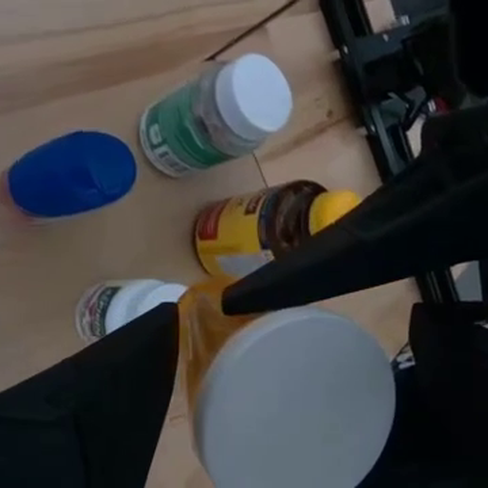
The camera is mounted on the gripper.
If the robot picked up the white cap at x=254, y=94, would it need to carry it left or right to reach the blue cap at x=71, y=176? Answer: Left
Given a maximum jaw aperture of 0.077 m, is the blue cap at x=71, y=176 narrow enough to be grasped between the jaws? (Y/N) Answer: Y
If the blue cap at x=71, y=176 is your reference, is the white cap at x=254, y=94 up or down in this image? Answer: Up
